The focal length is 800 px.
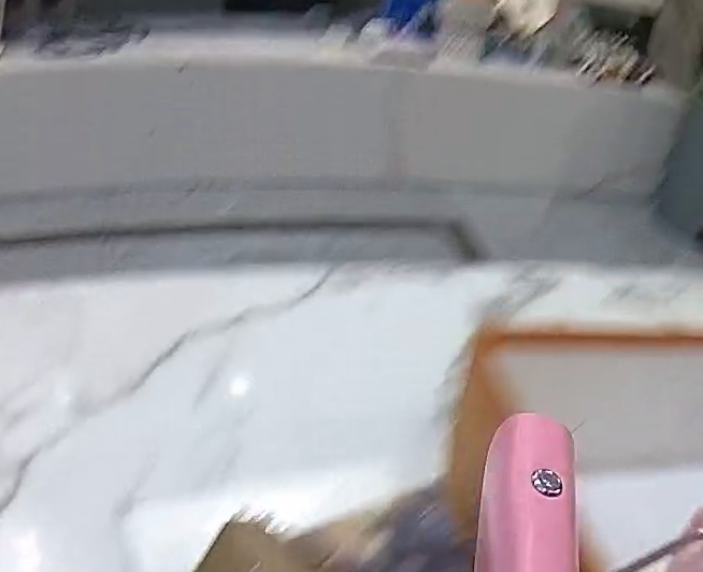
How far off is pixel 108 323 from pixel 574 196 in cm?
155.7

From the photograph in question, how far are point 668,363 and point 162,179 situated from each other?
1.465 metres

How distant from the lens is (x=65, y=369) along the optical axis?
0.556m

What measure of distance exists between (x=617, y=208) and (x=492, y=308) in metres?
1.391

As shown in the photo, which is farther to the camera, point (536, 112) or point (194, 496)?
point (536, 112)

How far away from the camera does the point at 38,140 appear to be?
1.654 m

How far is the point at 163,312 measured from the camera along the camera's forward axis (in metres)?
0.623

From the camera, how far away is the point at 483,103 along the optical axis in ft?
5.923

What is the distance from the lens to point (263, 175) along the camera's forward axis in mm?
1804

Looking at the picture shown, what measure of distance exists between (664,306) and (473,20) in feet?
4.237

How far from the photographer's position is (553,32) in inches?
74.42

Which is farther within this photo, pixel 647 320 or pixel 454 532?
pixel 647 320

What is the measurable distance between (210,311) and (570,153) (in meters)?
1.453

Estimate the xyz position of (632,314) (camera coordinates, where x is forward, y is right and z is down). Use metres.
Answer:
(0.688, 0.251, 0.022)

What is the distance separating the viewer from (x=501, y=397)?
0.380 m

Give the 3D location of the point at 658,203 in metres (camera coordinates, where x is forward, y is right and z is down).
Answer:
(1.912, 0.757, -0.227)

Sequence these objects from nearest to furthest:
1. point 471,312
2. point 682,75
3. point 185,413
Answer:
1. point 185,413
2. point 471,312
3. point 682,75

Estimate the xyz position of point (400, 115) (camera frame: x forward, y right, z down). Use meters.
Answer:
(1.789, 0.098, -0.386)

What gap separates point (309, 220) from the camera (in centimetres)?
169.5

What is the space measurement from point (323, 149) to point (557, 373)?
1.405m

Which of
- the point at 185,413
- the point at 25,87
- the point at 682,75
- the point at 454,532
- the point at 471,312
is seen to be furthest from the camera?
the point at 682,75

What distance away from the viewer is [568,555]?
5.18 inches

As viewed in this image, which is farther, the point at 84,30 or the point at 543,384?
the point at 84,30
